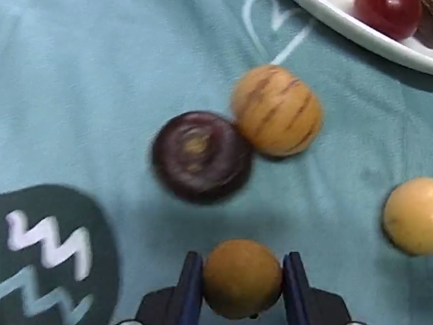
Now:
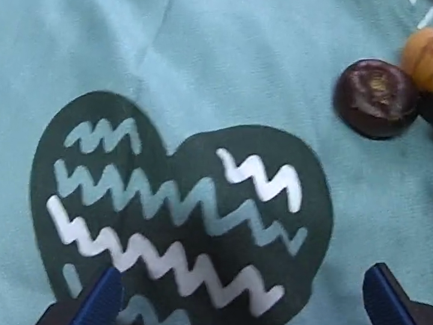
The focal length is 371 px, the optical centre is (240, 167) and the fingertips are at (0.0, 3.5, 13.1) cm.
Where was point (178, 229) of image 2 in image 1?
out of view
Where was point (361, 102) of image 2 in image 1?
[172, 164]
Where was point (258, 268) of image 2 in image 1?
out of view
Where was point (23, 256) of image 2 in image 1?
out of view
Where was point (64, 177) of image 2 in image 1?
out of view
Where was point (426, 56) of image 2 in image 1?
[252, 105]
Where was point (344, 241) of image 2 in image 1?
[128, 314]
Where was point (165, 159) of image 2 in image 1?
out of view
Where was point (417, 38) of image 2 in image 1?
[246, 81]
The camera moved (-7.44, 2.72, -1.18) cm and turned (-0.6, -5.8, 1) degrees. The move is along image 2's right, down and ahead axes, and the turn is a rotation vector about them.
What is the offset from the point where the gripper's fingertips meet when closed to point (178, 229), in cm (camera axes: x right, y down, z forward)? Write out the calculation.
Same point in image 1: out of view, so can't triangulate
Estimated depth ≈ 14.4 cm
Right of the camera = (x − centre x) × depth ÷ focal length = (178 − 240) × 14.4 ÷ 371 = -2.4 cm
Down from the camera = (y − centre y) × depth ÷ focal length = (229 − 167) × 14.4 ÷ 371 = 2.4 cm
From the fingertips = (right, down, depth) − fingertips = (-2.4, 2.4, 14.4) − (0.0, 3.5, 13.1) = (-2.4, -1.1, 1.3) cm
Is that point where the fingertips would close? no
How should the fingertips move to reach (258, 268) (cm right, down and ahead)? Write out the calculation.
Same point in image 1: out of view, so can't triangulate
Estimated depth ≈ 13.6 cm
Right of the camera = (x − centre x) × depth ÷ focal length = (258 − 240) × 13.6 ÷ 371 = 0.7 cm
Down from the camera = (y − centre y) × depth ÷ focal length = (268 − 167) × 13.6 ÷ 371 = 3.7 cm
From the fingertips = (right, down, depth) − fingertips = (0.7, 3.7, 13.6) − (0.0, 3.5, 13.1) = (0.7, 0.2, 0.5) cm
Is that point where the fingertips would close? yes
